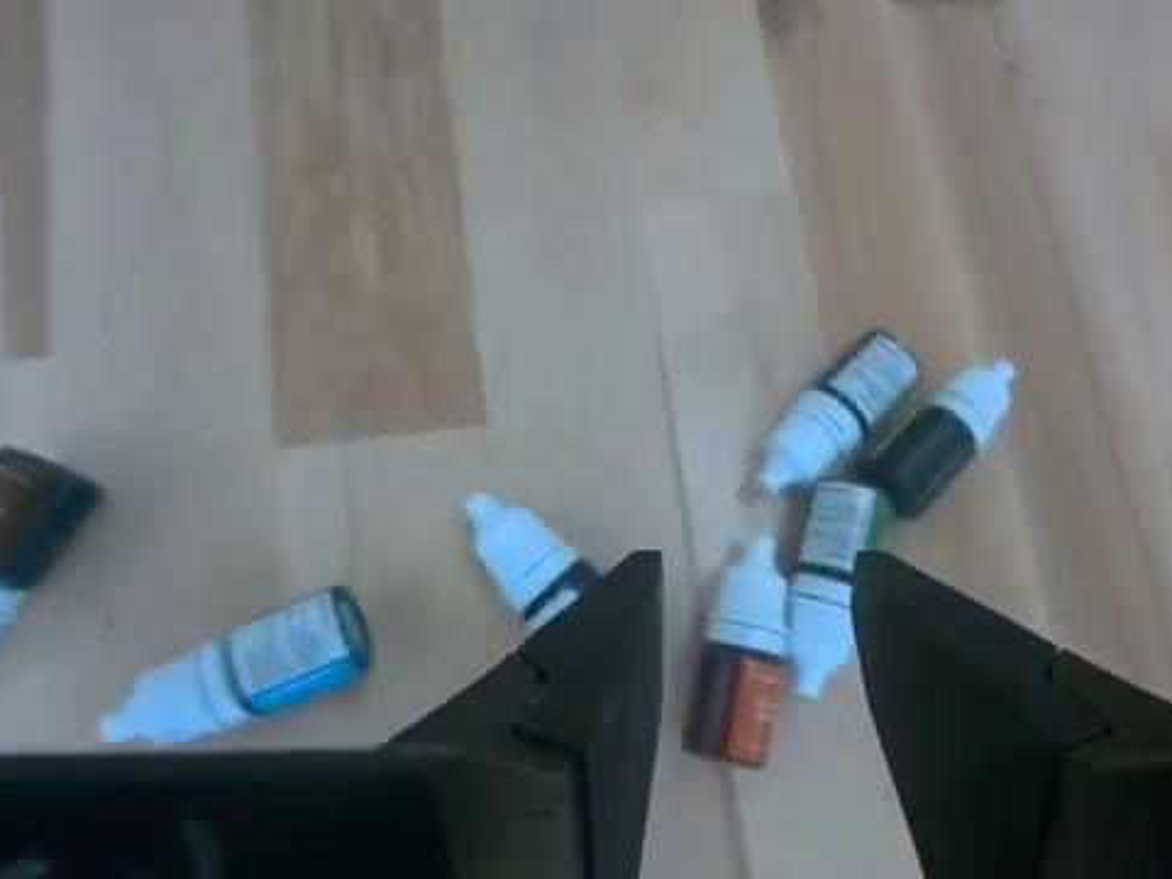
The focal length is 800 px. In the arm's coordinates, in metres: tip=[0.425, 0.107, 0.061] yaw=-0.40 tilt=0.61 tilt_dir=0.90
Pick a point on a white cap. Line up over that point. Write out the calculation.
White cap: at (977, 394)
Where the gripper would land: (668, 598)
Error right in the image ~ 0.074 m
Error up in the image ~ 0.050 m
Image right, in the arm's axes = (cos(yaw), sin(yaw)) = (cos(-0.40), sin(-0.40)) = (0.921, -0.389)
Image up, in the arm's axes = (-sin(yaw), cos(yaw)) = (0.389, 0.921)
Move = error right * image right + error up * image up = 0.074 * (0.921, -0.389) + 0.050 * (0.389, 0.921) = (0.088, 0.017) m
New position = tip + move = (0.425, 0.107) + (0.088, 0.017) = (0.513, 0.124) m
Length of the move = sqrt(0.088**2 + 0.017**2) = 0.090 m
Lined up already (within 0.02 m)? 0.090 >= 0.02, so no
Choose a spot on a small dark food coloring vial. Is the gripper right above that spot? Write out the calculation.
Small dark food coloring vial: at (738, 687)
Where the gripper would land: (668, 598)
Error right in the image ~ 0.012 m
Error up in the image ~ -0.019 m
Image right, in the arm's axes = (cos(yaw), sin(yaw)) = (cos(-0.40), sin(-0.40)) = (0.921, -0.389)
Image up, in the arm's axes = (-sin(yaw), cos(yaw)) = (0.389, 0.921)
Move = error right * image right + error up * image up = 0.012 * (0.921, -0.389) + (-0.019) * (0.389, 0.921) = (0.004, -0.022) m
New position = tip + move = (0.425, 0.107) + (0.004, -0.022) = (0.429, 0.085) m
Length of the move = sqrt(0.004**2 + (-0.022)**2) = 0.022 m
Lined up (within 0.02 m)? 0.022 >= 0.02, so no
